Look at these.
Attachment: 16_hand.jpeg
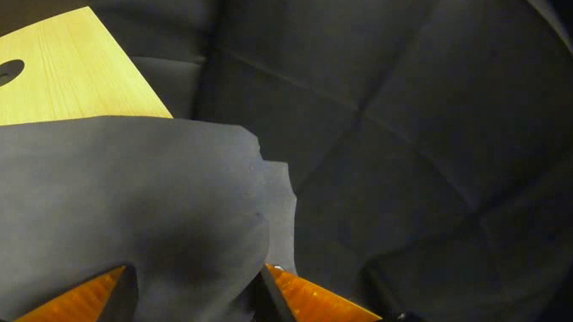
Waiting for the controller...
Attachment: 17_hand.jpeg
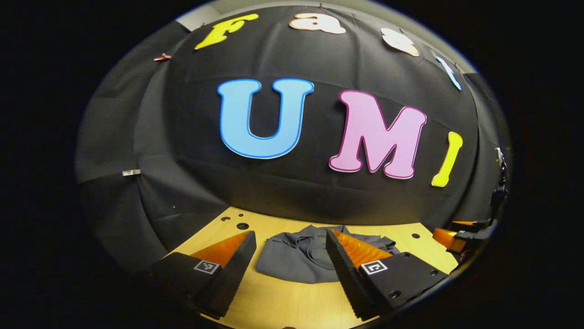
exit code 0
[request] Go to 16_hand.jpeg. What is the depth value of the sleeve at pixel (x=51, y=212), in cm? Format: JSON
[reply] {"estimate_cm": 10.9}
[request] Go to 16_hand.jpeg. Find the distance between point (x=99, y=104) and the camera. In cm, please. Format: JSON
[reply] {"estimate_cm": 18.3}
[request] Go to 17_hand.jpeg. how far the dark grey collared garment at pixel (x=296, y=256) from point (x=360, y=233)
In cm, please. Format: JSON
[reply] {"estimate_cm": 29.3}
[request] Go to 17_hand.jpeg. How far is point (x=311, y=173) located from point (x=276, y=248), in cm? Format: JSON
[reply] {"estimate_cm": 31.0}
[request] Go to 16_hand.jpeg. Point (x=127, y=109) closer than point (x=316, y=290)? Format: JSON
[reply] {"estimate": false}
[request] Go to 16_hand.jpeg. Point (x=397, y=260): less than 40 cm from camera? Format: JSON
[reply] {"estimate": false}
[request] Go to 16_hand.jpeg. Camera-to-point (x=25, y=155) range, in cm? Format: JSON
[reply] {"estimate_cm": 11.9}
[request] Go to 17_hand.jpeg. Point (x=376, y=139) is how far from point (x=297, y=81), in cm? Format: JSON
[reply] {"estimate_cm": 31.5}
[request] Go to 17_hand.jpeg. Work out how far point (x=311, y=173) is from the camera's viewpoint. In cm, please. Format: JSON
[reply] {"estimate_cm": 47.4}
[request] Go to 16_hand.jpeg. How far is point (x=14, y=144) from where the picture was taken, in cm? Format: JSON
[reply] {"estimate_cm": 11.7}
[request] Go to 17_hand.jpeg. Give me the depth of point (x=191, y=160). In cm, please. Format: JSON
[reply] {"estimate_cm": 53.3}
